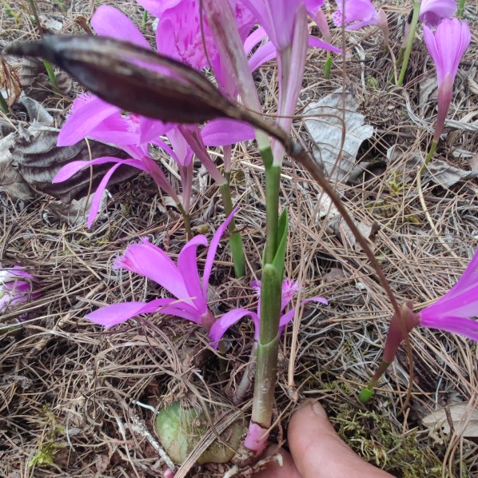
- I'd like the distance from the camera to the green stem located at <268, 296>. Measure in centimeters. Digits only.
= 21.2
- Guess how far the surface at <73, 285> is from the lens. Measure in centimeters. Digits only.
= 32.7
- which of the purple petal located at <124, 312> and the white dry leaf located at <332, 129> does the camera see from farther away
= white dry leaf
- How long would a straight line from the green stem located at <268, 296> to the white dry leaf located at <332, 129> be (centimeters)? Digits only.
= 17.8
